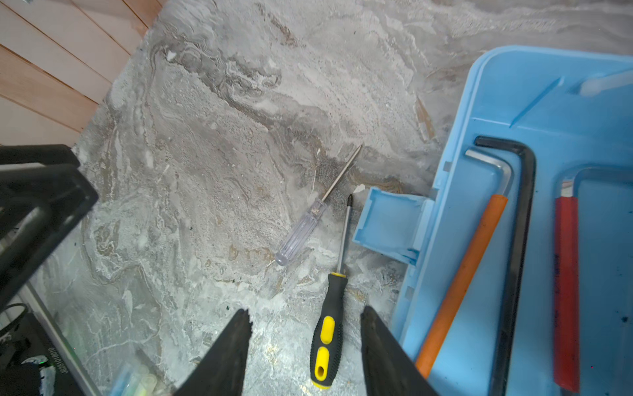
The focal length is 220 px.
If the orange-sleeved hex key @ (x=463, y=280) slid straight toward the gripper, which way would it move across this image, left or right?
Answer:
Left
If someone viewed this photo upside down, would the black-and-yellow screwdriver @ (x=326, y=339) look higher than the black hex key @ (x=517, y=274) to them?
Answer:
Yes
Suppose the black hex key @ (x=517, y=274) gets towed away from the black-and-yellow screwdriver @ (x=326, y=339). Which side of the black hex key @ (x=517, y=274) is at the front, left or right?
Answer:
Right
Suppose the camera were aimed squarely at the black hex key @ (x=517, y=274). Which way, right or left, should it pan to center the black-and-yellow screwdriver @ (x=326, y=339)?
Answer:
Left
